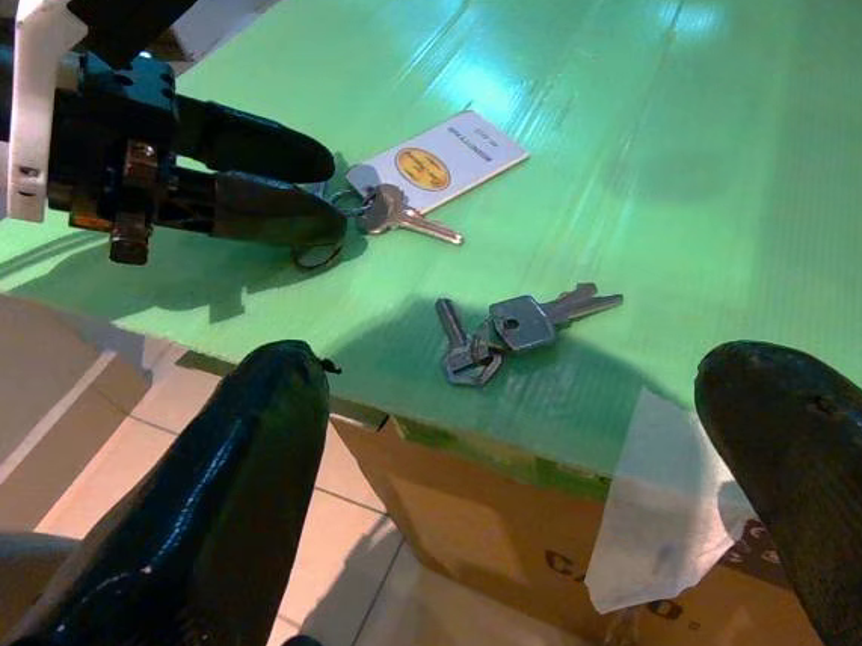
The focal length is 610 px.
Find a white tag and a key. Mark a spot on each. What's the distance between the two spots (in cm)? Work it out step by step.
White tag: at (464, 151), depth ≈ 29.5 cm
Key: at (524, 323), depth ≈ 21.9 cm
Gap across the image ≈ 9.0 cm
Depth gap = 29.5 − 21.9 = 7.6 cm
Distance = √(gap across the image² + depth gap²) = √(9.0² + 7.6²) = 11.8 cm
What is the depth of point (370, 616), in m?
0.751
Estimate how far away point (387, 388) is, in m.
0.216
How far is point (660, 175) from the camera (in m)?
0.269
